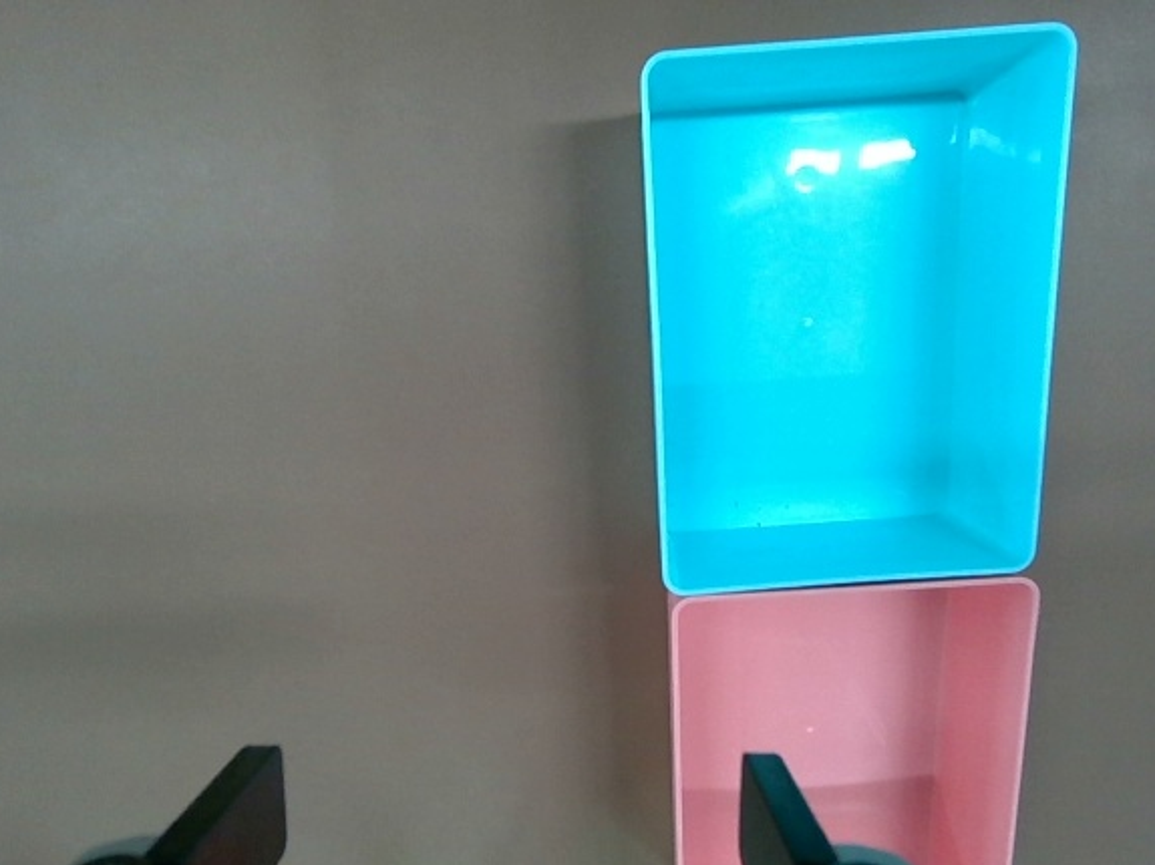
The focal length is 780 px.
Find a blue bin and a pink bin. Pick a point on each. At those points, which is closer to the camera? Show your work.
Blue bin: at (854, 196), depth ≈ 54.2 cm
Pink bin: at (890, 693), depth ≈ 63.4 cm
Comparison: 54.2 < 63.4
Closer to the camera: blue bin
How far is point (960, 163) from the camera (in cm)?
53.5
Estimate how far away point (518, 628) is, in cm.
61.8
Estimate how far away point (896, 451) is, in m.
0.586
